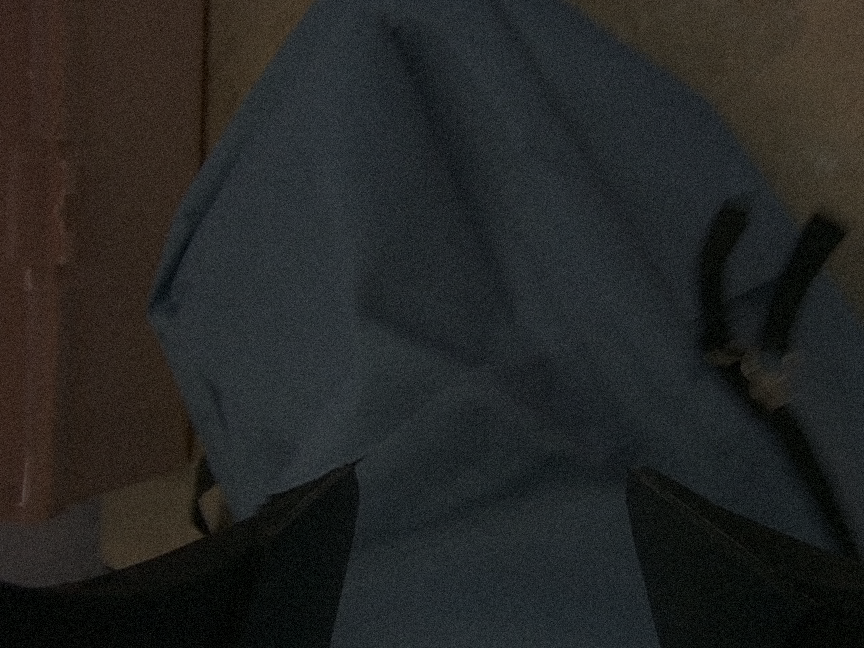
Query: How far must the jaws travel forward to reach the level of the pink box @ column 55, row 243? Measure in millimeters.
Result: around 238 millimeters
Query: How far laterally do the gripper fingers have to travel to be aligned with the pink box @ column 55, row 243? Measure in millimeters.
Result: 286 millimeters to the left
